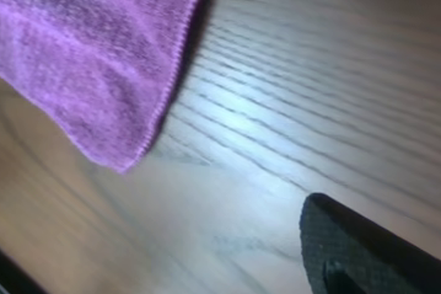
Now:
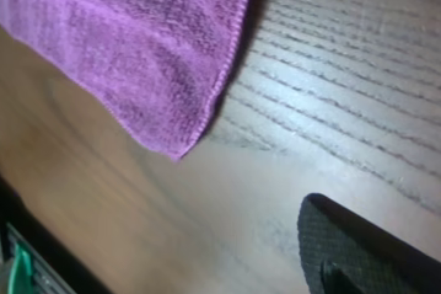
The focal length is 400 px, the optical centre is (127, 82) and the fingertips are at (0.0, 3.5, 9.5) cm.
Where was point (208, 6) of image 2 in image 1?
[151, 35]
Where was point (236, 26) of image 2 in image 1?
[176, 54]
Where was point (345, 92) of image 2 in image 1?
[270, 114]
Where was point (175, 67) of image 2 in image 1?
[121, 87]
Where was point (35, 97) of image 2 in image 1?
out of view
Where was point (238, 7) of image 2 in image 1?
[178, 38]
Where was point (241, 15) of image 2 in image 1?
[180, 45]
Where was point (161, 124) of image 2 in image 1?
[108, 140]
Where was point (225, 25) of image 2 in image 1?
[166, 52]
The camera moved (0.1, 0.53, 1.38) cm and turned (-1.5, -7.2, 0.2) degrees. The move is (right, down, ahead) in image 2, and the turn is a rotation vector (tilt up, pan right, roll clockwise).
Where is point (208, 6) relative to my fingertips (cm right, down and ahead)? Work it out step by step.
In image 1: (151, 35)
Lens distortion: small
Corrected for the turn = (151, 35) rotated by (1.5, 7.2, -0.2) degrees = (202, 23)
Parallax in y = 23 - 6 = 17 px
Pixels from centre = 23 - 82 = -59 px
Depth = (focal length * move down - pixels from centre * move ahead) / parallax = (400 * 0.53 - (-59) * 1.38) / 17 = (212 - (-81.42)) / 17 = 293.42 / 17 = 17.3 cm
Right of the camera = (x - centre x) * depth / focal length = (208 - 127) * 17.3 / 400 = 3.5 cm
Down from the camera = (y - centre y) * depth / focal length = (6 - 82) * 17.3 / 400 = -3.3 cm
From the fingertips = (right, down, depth) - fingertips = (3.5, -3.3, 17.3) - (0.0, 3.5, 9.5) = (3.5, -6.8, 7.8) cm
Would closing now pinch that exact spot? no
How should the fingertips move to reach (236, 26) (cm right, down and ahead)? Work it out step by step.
In image 1: (176, 54)
Lens distortion: small
Corrected for the turn = (176, 54) rotated by (1.5, 7.2, -0.2) degrees = (228, 42)
Parallax in y = 42 - 26 = 16 px
Pixels from centre = 42 - 82 = -40 px
Depth = (focal length * move down - pixels from centre * move ahead) / parallax = (400 * 0.53 - (-40) * 1.38) / 16 = (212 - (-55.2)) / 16 = 267.2 / 16 = 16.7 cm
Right of the camera = (x - centre x) * depth / focal length = (236 - 127) * 16.7 / 400 = 4.6 cm
Down from the camera = (y - centre y) * depth / focal length = (26 - 82) * 16.7 / 400 = -2.3 cm
From the fingertips = (right, down, depth) - fingertips = (4.6, -2.3, 16.7) - (0.0, 3.5, 9.5) = (4.6, -5.8, 7.2) cm
Would closing now pinch that exact spot? no
